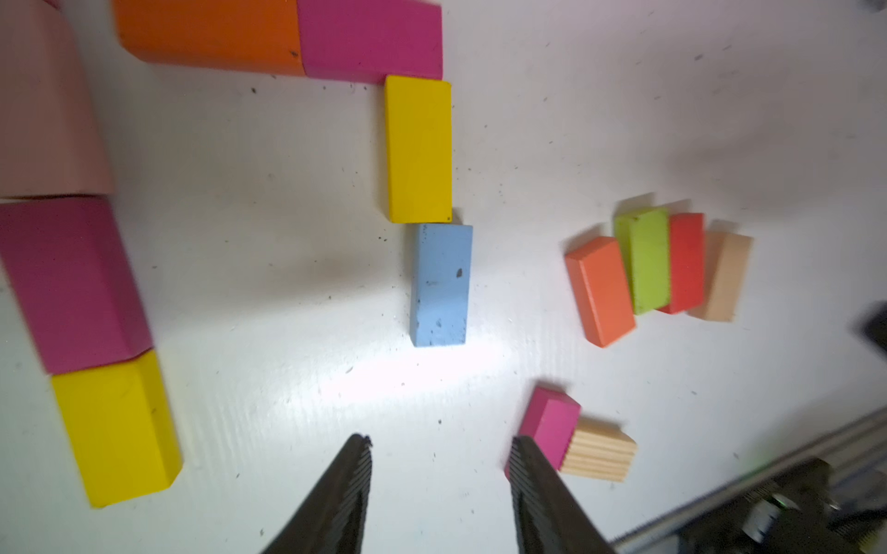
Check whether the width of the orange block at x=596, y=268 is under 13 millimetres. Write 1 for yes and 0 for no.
0
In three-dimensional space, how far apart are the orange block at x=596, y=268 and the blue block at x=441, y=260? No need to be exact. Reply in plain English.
The distance of the orange block at x=596, y=268 from the blue block at x=441, y=260 is about 93 millimetres.
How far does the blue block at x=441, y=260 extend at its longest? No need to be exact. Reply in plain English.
Taking its longest dimension, the blue block at x=441, y=260 measures about 57 millimetres.
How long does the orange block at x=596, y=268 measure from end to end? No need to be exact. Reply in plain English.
The overall length of the orange block at x=596, y=268 works out to 61 millimetres.
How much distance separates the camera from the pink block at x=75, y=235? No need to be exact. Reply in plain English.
From the lens, the pink block at x=75, y=235 is about 112 millimetres away.
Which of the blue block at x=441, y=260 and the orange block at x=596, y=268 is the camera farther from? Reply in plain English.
Out of the blue block at x=441, y=260 and the orange block at x=596, y=268, the one further from the camera is the orange block.
